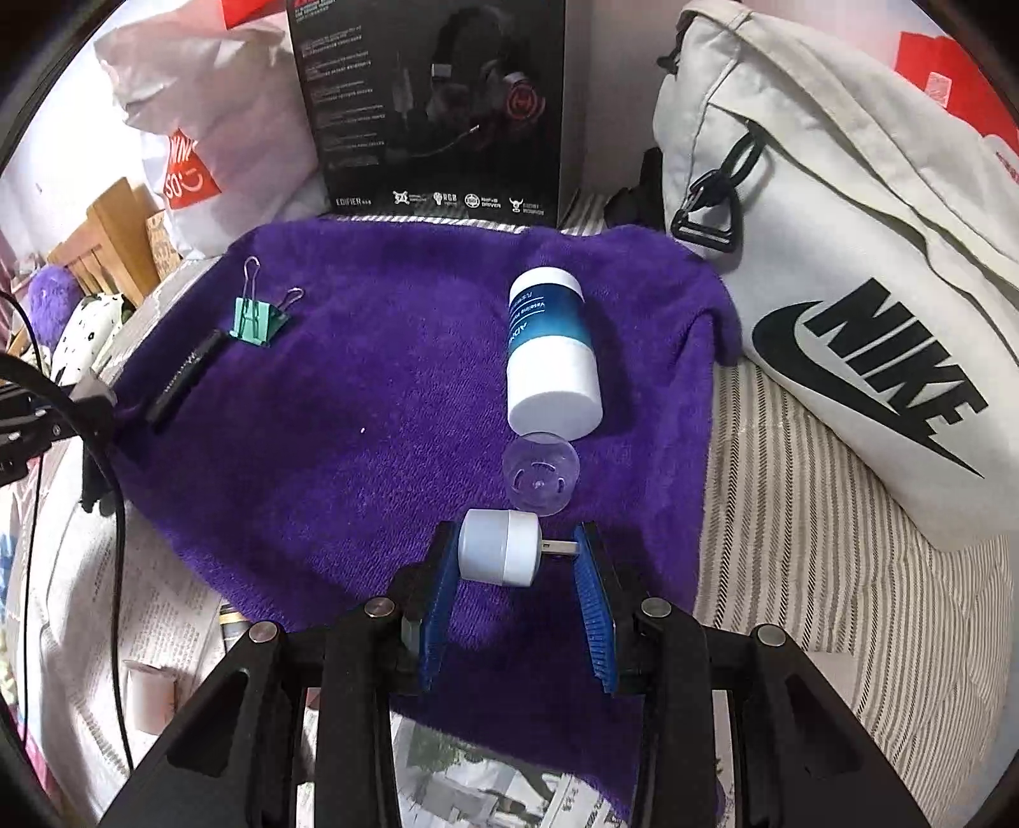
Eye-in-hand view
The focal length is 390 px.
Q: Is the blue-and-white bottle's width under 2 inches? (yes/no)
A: Yes
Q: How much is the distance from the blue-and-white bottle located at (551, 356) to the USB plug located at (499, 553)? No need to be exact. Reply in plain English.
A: Roughly 3 inches in a straight line.
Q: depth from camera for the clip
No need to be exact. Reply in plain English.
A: The depth is 8 inches.
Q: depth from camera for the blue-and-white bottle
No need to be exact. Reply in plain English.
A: The depth is 6 inches.
